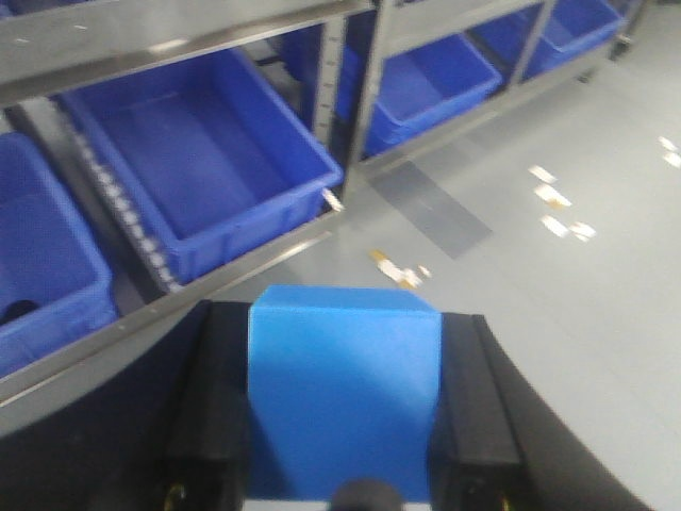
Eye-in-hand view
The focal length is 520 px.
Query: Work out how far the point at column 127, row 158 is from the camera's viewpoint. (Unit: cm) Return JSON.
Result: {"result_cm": 112.0}
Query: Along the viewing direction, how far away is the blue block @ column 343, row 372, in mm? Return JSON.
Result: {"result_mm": 99}
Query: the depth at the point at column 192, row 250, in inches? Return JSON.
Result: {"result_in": 35.8}
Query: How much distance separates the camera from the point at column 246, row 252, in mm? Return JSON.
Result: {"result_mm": 1078}
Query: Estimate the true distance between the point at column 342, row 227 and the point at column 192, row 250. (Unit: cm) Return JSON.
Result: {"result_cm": 51.4}
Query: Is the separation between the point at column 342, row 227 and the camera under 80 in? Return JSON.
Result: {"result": true}
